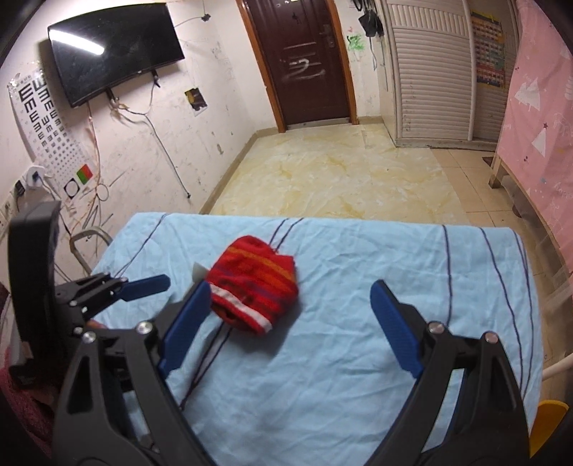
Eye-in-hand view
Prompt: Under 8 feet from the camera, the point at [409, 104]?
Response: yes

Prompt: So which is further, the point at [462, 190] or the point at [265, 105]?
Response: The point at [265, 105] lies farther out.

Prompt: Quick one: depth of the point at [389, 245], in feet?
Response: That's 0.6 feet.

